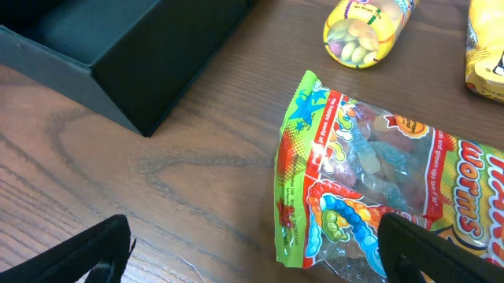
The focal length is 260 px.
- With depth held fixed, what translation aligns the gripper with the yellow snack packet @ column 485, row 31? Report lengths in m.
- 0.19 metres to the right; 0.07 metres up
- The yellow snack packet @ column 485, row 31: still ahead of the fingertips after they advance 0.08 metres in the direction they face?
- yep
